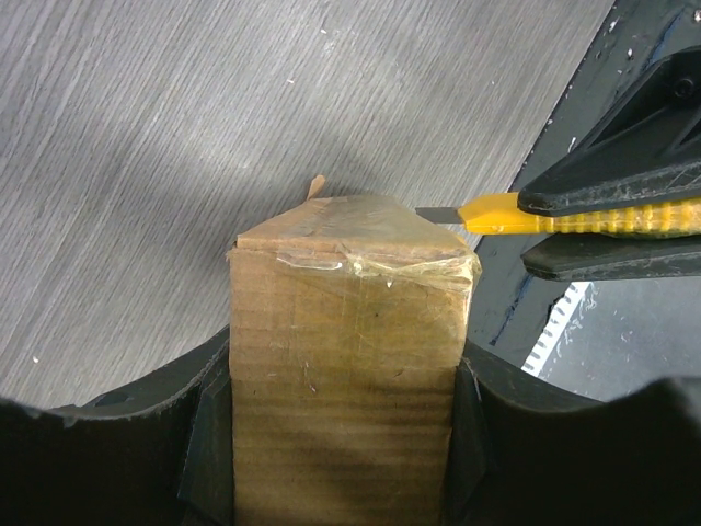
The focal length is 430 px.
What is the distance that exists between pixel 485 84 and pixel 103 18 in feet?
0.75

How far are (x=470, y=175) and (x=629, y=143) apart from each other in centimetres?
18.3

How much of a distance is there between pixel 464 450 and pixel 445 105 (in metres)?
0.25

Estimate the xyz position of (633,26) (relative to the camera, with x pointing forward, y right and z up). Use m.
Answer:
(0.334, 0.221, 0.187)

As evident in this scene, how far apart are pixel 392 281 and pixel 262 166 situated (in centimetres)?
18.1

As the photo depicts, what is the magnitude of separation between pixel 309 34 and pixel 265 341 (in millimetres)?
211

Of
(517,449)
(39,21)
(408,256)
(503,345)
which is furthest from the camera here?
(503,345)

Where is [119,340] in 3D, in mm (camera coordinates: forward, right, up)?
(238, -129, -42)

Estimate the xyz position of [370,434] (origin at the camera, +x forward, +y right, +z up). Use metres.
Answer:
(0.095, 0.004, -0.037)

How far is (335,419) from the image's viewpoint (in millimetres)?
94

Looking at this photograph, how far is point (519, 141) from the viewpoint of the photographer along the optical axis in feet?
1.03

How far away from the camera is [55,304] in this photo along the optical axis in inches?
8.75

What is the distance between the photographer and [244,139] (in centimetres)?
24.1

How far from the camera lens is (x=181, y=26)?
0.714ft

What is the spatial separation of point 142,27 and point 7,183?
0.328 ft

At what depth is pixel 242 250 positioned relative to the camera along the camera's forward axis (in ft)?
0.28

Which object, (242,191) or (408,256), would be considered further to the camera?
(242,191)

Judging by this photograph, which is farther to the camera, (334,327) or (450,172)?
(450,172)

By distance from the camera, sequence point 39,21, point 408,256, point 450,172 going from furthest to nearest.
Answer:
point 450,172
point 39,21
point 408,256

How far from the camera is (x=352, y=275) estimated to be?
0.289ft

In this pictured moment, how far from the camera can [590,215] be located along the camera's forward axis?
11.8cm

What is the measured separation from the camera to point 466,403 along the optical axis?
84mm

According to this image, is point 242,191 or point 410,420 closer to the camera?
point 410,420
